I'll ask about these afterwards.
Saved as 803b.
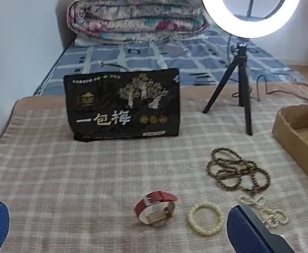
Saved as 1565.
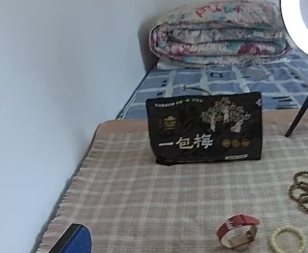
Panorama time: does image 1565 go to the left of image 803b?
yes

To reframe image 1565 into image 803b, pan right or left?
right

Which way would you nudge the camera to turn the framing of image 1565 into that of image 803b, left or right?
right

